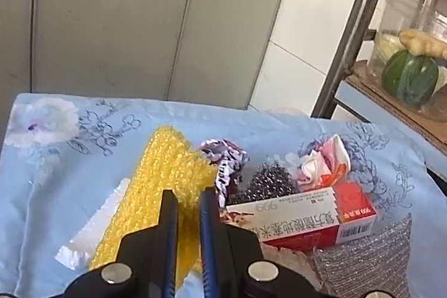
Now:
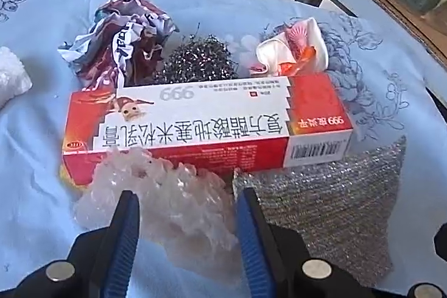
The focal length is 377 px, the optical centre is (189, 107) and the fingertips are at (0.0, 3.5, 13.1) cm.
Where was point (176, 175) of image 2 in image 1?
[281, 254]
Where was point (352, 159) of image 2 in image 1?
[377, 233]
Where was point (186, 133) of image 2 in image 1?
[278, 230]
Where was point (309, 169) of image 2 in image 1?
[352, 242]
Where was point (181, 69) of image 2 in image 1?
[260, 188]
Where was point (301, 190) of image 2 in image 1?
[349, 255]
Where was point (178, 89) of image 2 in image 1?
[266, 203]
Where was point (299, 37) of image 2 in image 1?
[329, 151]
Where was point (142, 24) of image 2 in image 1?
[231, 160]
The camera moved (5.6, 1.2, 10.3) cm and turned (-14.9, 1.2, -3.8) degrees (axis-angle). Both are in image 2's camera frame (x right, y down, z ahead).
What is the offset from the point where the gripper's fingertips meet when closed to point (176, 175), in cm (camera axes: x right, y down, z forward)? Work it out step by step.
Match in image 1: (281, 254)
Lens distortion: too large to triangulate
Depth by eye ~ 14.5 cm
Right of the camera = (x - centre x) * depth / focal length = (176 - 189) * 14.5 / 377 = -0.5 cm
Down from the camera = (y - centre y) * depth / focal length = (175 - 107) * 14.5 / 377 = 2.6 cm
Offset = (right, down, depth) - fingertips = (-0.5, 2.6, 14.5) - (0.0, 3.5, 13.1) = (-0.5, -0.9, 1.4) cm
Would the fingertips close on that exact spot? no
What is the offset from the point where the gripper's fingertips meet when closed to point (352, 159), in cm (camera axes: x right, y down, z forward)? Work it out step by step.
Match in image 1: (377, 233)
Lens distortion: too large to triangulate
Depth by eye ~ 18.3 cm
Right of the camera ~ 8.5 cm
Down from the camera ~ 2.7 cm
Offset = (right, down, depth) - fingertips = (8.5, 2.7, 18.3) - (0.0, 3.5, 13.1) = (8.5, -0.8, 5.2) cm
Would the fingertips close on that exact spot? no
